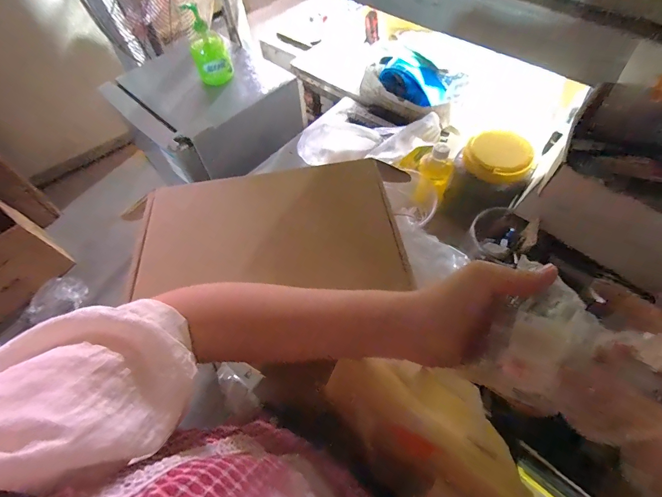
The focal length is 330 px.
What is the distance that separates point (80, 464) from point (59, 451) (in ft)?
0.053

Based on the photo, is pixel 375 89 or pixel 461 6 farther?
pixel 375 89

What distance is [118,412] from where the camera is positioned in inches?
8.02

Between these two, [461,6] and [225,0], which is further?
[225,0]

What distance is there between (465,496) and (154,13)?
54.11 inches

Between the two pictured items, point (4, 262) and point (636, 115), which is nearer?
point (636, 115)

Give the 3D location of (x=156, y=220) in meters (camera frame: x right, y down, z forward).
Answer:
(-0.268, -0.044, 0.497)

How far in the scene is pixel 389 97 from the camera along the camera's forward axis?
2.526 ft

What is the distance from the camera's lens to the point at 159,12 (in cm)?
102.2

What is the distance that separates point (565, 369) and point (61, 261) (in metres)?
1.946

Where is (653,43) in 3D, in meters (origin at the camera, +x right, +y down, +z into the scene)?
(0.392, -0.250, 0.403)

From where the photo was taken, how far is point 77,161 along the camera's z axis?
172.6 cm

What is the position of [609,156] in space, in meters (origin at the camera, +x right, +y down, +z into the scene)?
(0.366, -0.121, 0.436)

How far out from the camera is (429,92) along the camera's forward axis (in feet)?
2.423

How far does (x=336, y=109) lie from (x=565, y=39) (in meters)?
0.536

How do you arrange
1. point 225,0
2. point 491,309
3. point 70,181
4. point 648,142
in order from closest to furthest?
point 491,309, point 648,142, point 225,0, point 70,181

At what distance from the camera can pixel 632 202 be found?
43.7 cm

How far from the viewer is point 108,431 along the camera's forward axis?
0.610 feet

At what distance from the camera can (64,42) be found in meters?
1.388

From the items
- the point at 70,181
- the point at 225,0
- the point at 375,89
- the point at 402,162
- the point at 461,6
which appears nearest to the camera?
the point at 461,6

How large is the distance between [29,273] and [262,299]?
1710mm

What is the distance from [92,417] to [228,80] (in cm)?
82.2

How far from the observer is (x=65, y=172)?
1.722m
